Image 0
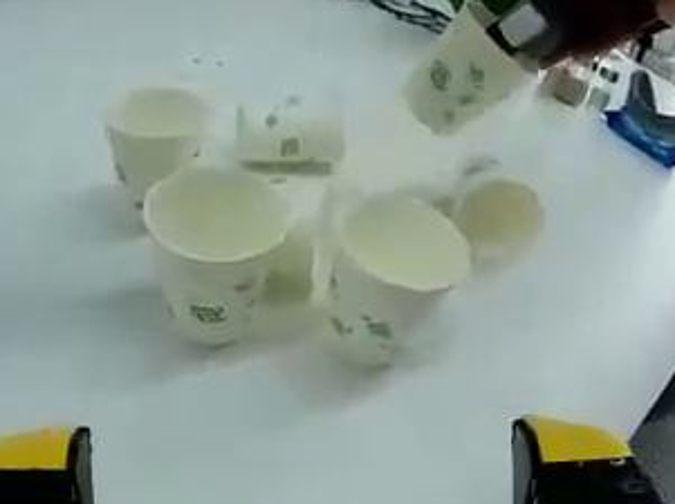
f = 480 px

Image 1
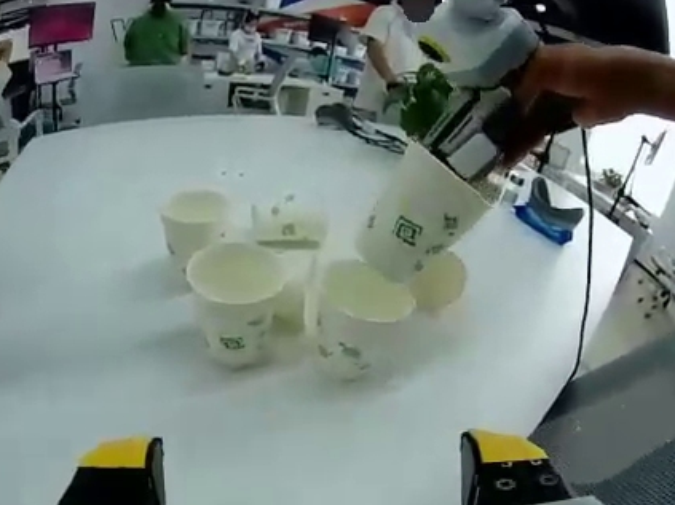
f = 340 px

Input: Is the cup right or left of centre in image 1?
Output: Left
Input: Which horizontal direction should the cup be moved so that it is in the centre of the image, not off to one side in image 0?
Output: Right
